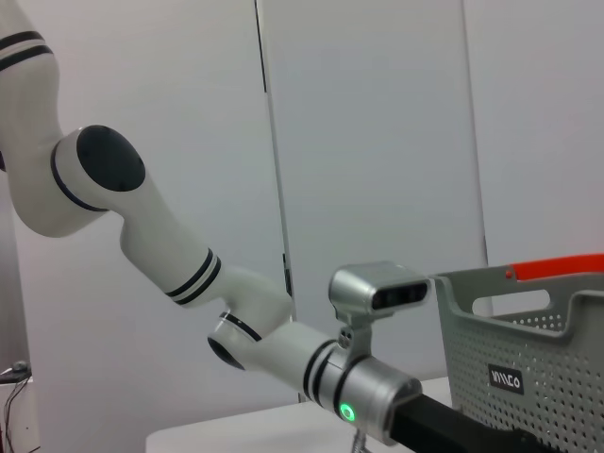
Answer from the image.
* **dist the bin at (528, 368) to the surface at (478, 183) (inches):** 20.5
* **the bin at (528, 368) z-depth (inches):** 19.9
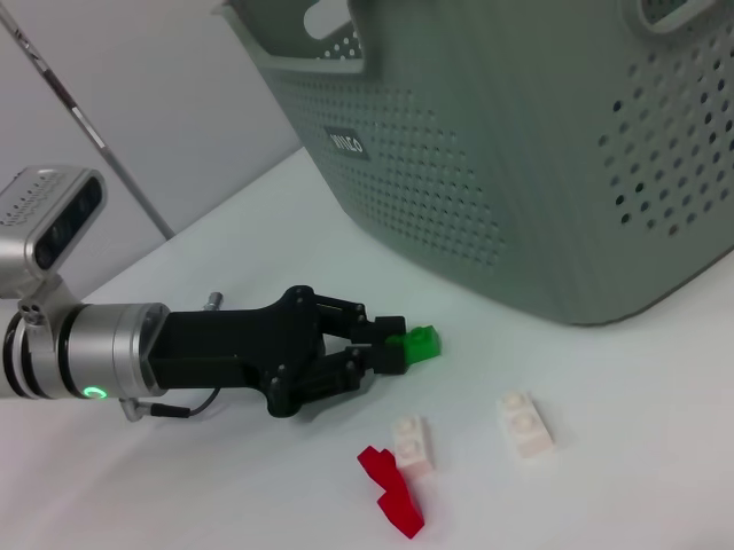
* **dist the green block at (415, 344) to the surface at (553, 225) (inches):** 4.7
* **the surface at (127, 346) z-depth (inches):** 14.5
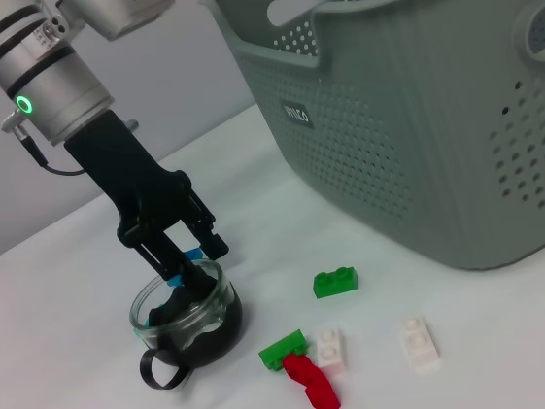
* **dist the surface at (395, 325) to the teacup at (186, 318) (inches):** 5.6
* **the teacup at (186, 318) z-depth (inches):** 16.0
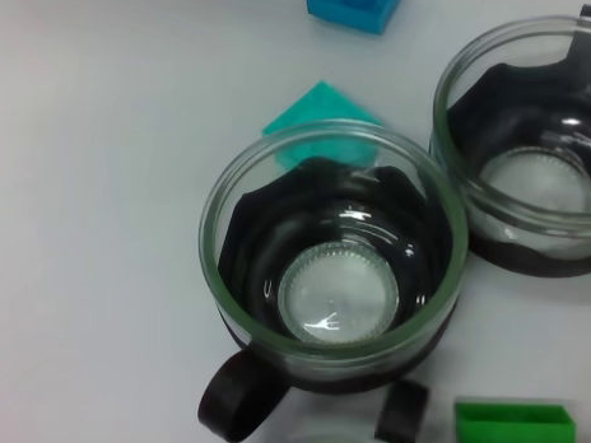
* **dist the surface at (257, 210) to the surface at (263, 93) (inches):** 3.1
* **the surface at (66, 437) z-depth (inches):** 9.7
